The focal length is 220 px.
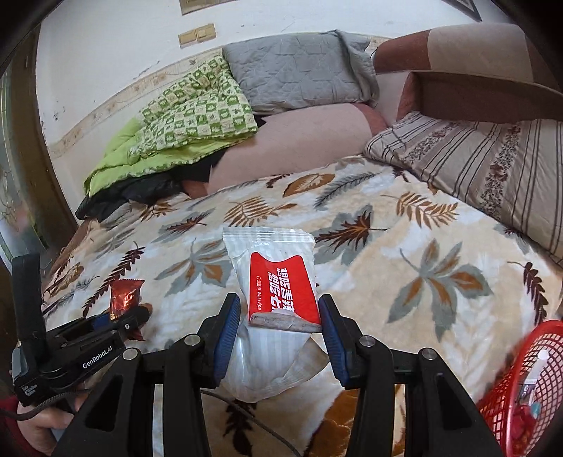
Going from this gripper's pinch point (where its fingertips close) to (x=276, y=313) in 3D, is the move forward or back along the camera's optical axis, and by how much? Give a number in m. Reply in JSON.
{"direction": "back", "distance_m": 0.021}

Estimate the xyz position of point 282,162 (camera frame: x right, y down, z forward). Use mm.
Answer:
(15, -265, 670)

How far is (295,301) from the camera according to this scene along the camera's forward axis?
11.6 cm

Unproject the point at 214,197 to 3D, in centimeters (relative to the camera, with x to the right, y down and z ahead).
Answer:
(-18.4, -13.4, 60.4)

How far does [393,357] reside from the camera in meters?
0.068

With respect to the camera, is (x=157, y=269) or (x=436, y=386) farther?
(x=157, y=269)

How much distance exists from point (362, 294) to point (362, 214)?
188 millimetres

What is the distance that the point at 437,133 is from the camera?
1.510 feet

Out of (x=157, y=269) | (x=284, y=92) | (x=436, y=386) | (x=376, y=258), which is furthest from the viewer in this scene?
(x=284, y=92)

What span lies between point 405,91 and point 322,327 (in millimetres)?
895

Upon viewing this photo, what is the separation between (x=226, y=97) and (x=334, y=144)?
0.401 meters

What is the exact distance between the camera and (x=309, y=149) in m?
0.662

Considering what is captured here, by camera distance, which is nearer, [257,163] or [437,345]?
[437,345]

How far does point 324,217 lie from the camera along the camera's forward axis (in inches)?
15.67

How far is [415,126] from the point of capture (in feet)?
1.771

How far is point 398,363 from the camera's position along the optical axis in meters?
0.065

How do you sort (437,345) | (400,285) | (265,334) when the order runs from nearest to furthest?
1. (265,334)
2. (437,345)
3. (400,285)

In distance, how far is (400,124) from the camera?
0.592 meters

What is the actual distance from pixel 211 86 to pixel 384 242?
859mm

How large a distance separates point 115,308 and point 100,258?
15.79 inches

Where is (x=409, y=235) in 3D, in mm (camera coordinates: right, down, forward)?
(209, -13, 299)

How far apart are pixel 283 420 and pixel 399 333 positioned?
0.140 metres

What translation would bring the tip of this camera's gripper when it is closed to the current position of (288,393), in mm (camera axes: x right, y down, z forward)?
(9, 98, 31)

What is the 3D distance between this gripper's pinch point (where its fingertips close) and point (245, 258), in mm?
35

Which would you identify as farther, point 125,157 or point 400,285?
point 125,157

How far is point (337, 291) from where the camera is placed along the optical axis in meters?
0.247

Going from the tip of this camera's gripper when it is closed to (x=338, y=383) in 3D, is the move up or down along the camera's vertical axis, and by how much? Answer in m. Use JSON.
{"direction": "down", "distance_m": 0.088}
